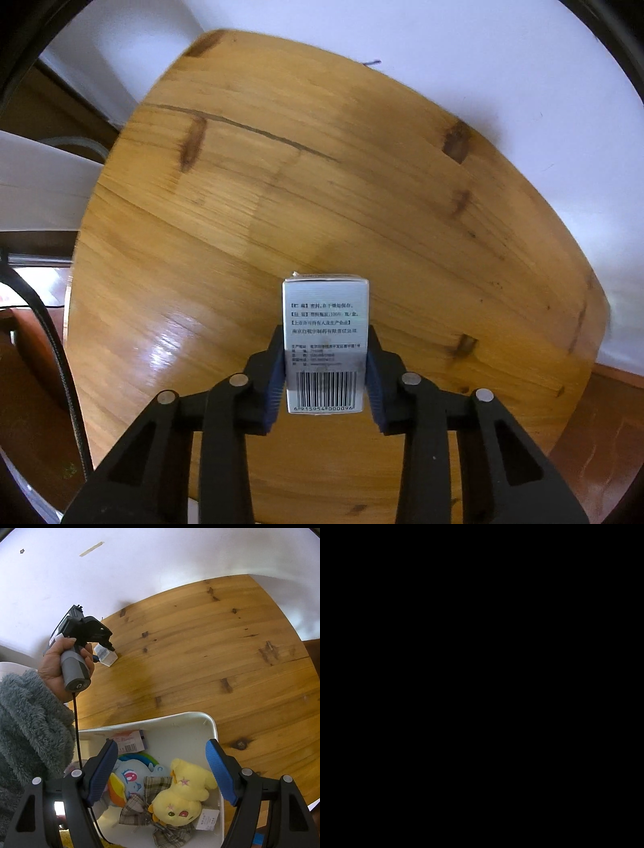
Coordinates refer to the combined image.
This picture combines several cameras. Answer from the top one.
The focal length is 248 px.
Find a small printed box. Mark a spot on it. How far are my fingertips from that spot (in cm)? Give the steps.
Where the fingertips would meet: pixel (320, 333), depth ≈ 13.1 cm
Small printed box: pixel (325, 343), depth ≈ 9.7 cm
Ahead = object depth - fingertip depth = 9.7 - 13.1 = -3.4 cm
Right of the fingertips ≈ 0.2 cm
Down from the fingertips ≈ -0.5 cm
Straight-line distance = √(ahead² + right² + down²) = √((-3.4)² + 0.2² + (-0.5)²) = 3.4 cm
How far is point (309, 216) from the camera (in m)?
0.153
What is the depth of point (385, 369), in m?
0.082
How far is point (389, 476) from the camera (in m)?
0.165
